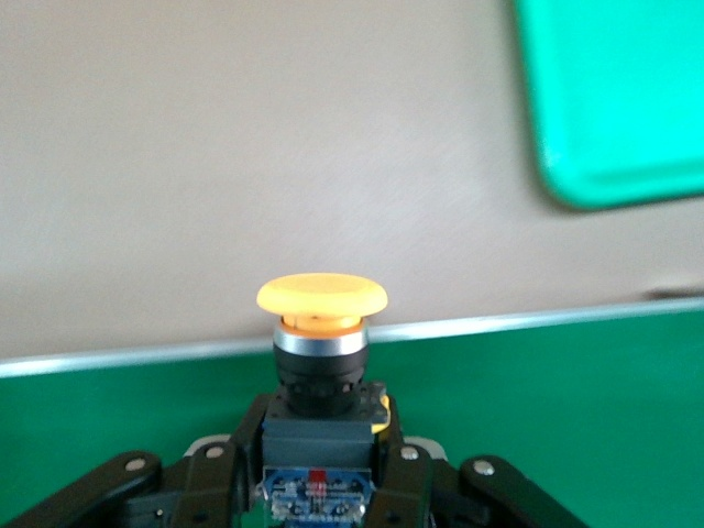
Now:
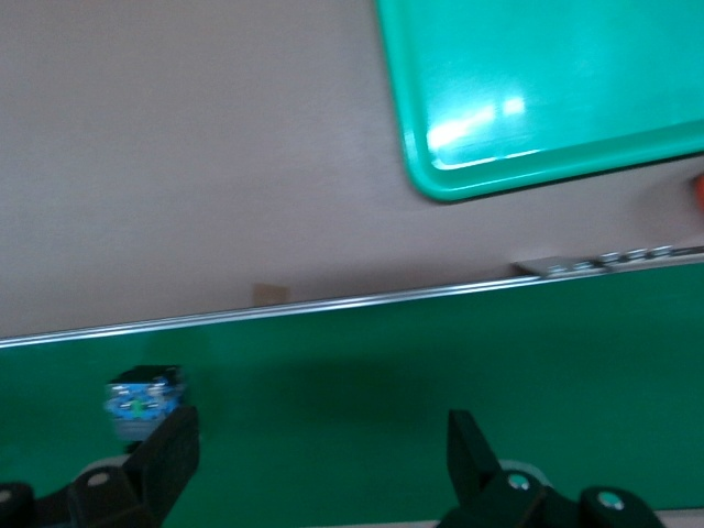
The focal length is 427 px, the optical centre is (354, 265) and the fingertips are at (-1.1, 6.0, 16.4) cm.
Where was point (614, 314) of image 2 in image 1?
out of view
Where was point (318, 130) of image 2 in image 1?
[424, 125]
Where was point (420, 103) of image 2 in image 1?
[569, 102]
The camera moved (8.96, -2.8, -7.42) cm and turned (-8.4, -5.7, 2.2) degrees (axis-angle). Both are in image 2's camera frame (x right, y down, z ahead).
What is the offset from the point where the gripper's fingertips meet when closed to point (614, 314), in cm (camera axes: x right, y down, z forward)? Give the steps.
Match in image 1: out of view, so can't triangulate
Depth by eye ≈ 24.3 cm
Right of the camera = (x − centre x) × depth / focal length = (614 − 354) × 24.3 / 427 = 14.8 cm
Down from the camera = (y − centre y) × depth / focal length = (314 − 265) × 24.3 / 427 = 2.8 cm
From the fingertips = (right, down, depth) − fingertips = (14.8, 2.8, 24.3) − (-1.1, 6.0, 16.4) = (15.9, -3.2, 7.9) cm
Between the fingers? no
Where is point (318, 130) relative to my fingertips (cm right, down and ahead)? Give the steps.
Match in image 1: (424, 125)
Lens distortion: small
With the camera's turn undone = (424, 125) rotated by (8.4, 5.7, -2.2) degrees = (467, 44)
Shift in x = 467 − 318 = 149 px
Pixels from centre = 467 − 354 = 113 px
Depth = (focal length × move right − pixels from centre × move ahead) / shift = (427 × 8.96 − 113 × (-7.42)) / 149 = (3825.92 − (-838.46)) / 149 = 4664.38 / 149 = 31.3 cm
Right of the camera = (x − centre x) × depth / focal length = (318 − 354) × 31.3 / 427 = -2.6 cm
Down from the camera = (y − centre y) × depth / focal length = (130 − 265) × 31.3 / 427 = -9.9 cm
From the fingertips = (right, down, depth) − fingertips = (-2.6, -9.9, 31.3) − (-1.1, 6.0, 16.4) = (-1.5, -15.9, 14.9) cm
Between the fingers? no
